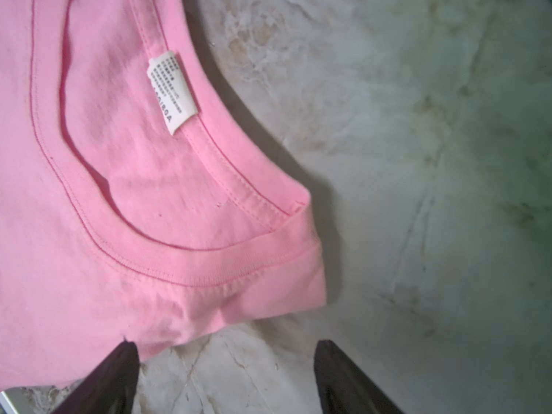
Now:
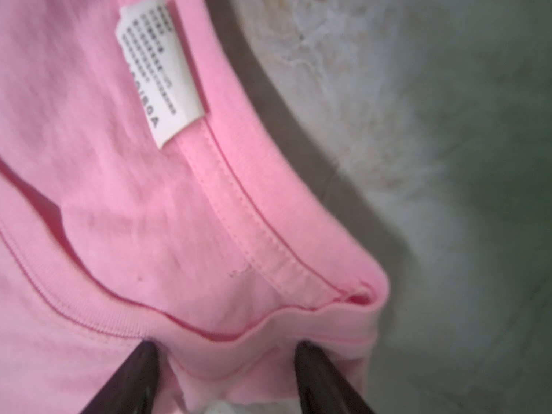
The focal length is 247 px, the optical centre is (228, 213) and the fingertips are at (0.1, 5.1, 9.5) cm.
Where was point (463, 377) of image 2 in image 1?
[388, 277]
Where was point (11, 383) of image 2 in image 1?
[62, 319]
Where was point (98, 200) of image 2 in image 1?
[133, 171]
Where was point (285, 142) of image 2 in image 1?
[247, 128]
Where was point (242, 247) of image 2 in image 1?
[224, 187]
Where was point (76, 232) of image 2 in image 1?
[118, 192]
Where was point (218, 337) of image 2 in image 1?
[210, 249]
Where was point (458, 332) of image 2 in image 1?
[378, 243]
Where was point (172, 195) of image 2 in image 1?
[180, 163]
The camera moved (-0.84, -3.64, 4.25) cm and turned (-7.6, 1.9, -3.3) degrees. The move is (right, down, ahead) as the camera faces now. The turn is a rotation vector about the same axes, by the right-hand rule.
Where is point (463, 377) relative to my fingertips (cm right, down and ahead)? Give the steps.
Same point in image 1: (388, 277)
Lens distortion: small
Corrected for the turn = (388, 277) rotated by (7.6, -1.9, 3.3) degrees = (370, 250)
Shift in y = 250 - 377 = -127 px
Pixels from centre = 250 - 213 = 37 px
Depth = (focal length × move down - pixels from centre × move ahead) / shift = (247 × (-3.64) - 37 × 4.25) / (-127) = (-899.08 - 157.25) / (-127) = -1056.33 / (-127) = 8.3 cm
Right of the camera ≈ 8.0 cm
Down from the camera ≈ 5.2 cm
From the fingertips = (right, down, depth) - fingertips = (8.0, 5.2, 8.3) - (0.1, 5.1, 9.5) = (7.9, 0.1, -1.2) cm
Between the fingers? no
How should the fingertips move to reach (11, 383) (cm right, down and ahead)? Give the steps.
Same point in image 1: (62, 319)
Lens distortion: small
Corrected for the turn = (62, 319) rotated by (7.6, -1.9, 3.3) degrees = (53, 274)
Shift in y = 274 - 383 = -109 px
Pixels from centre = 274 - 213 = 61 px
Depth = (focal length × move down - pixels from centre × move ahead) / shift = (247 × (-3.64) - 61 × 4.25) / (-109) = (-899.08 - 259.25) / (-109) = -1158.33 / (-109) = 10.6 cm
Right of the camera ≈ -9.3 cm
Down from the camera ≈ 6.8 cm
From the fingertips = (right, down, depth) - fingertips = (-9.3, 6.8, 10.6) - (0.1, 5.1, 9.5) = (-9.4, 1.7, 1.1) cm
Between the fingers? no
